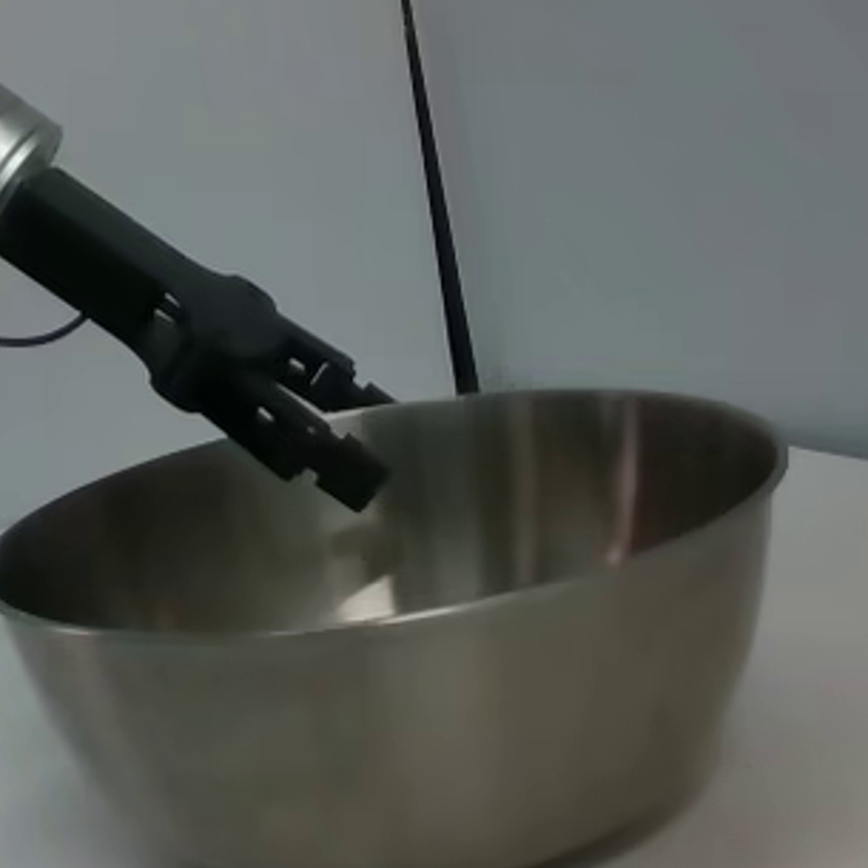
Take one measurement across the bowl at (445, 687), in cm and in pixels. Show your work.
True span ≈ 18.1 cm
Opposite edges: (38, 687), (754, 610)
Span in pixels = √((754 - 38)² + (687 - 610)²) = 720 px
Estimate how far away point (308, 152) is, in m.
0.958
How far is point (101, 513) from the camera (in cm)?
57.1
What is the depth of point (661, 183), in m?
0.814
